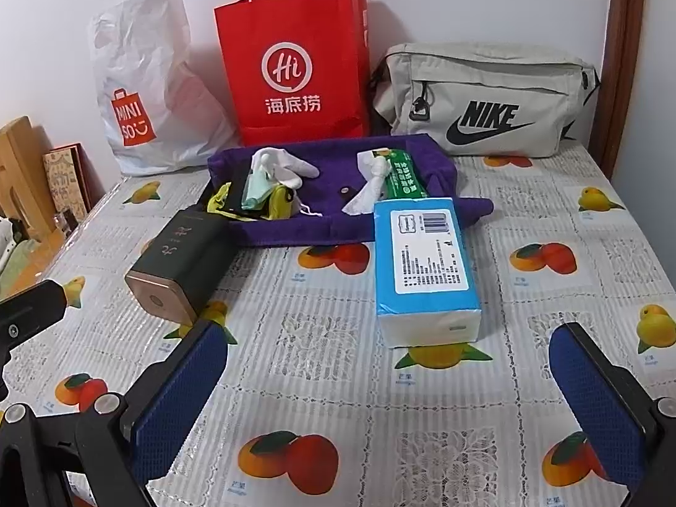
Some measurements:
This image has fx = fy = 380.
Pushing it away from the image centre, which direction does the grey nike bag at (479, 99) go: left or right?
right
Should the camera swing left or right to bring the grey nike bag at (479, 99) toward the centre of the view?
right
